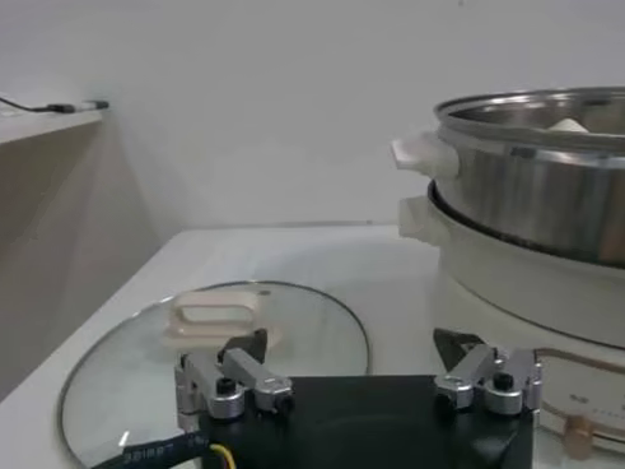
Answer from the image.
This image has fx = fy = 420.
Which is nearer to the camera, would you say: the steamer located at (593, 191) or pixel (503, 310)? the steamer located at (593, 191)
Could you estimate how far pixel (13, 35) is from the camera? 66.3 centimetres
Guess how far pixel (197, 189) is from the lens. 72.7 centimetres
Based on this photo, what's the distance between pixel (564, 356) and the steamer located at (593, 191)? 11.7 centimetres
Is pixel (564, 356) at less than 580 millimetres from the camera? yes
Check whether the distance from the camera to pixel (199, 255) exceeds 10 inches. yes
